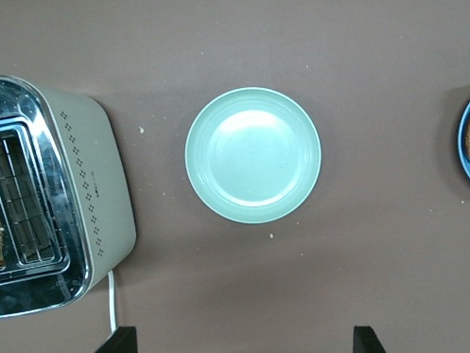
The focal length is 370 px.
If the camera had to face away from the toaster, which way would it rotate, left or right?
Answer:
right
If the toaster gets towed away from the middle of the image, which side goes last, right or left?
Answer:
right
